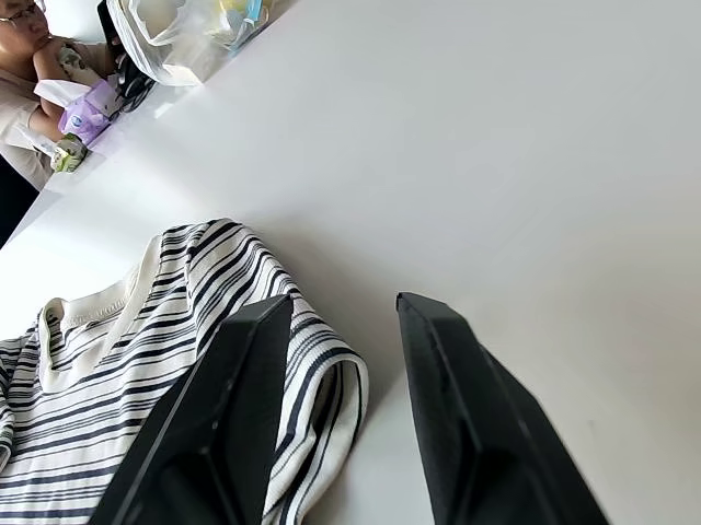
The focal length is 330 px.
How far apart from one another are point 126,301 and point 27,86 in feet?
3.77

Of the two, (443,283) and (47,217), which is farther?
(47,217)

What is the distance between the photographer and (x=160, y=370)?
0.574ft

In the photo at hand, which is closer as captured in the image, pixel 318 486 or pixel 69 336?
pixel 318 486

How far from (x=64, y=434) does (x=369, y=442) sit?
20.0 cm

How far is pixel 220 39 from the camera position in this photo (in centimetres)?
41.5

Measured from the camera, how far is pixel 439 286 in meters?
0.12

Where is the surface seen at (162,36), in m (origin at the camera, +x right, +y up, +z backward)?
(-0.232, 0.309, -0.413)

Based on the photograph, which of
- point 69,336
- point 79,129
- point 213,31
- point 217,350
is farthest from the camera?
point 79,129

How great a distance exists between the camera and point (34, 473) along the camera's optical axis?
19.2 cm

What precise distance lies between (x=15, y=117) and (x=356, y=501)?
1255 mm

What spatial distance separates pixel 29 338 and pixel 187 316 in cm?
22.4

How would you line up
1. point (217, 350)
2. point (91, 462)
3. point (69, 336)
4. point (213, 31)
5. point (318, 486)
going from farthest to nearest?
point (213, 31), point (69, 336), point (91, 462), point (318, 486), point (217, 350)

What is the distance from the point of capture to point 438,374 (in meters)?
0.06

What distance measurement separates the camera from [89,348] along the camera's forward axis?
0.23 m

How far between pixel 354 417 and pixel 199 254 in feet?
0.42

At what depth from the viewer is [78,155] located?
662mm

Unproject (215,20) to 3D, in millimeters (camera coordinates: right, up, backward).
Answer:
(-165, 326, -411)

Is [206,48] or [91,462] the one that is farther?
[206,48]

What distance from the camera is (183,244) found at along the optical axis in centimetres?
21.6

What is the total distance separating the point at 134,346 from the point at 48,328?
0.479 ft

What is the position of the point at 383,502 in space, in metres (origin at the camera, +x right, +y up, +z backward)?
(0.010, -0.062, -0.094)

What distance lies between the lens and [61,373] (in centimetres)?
23.1
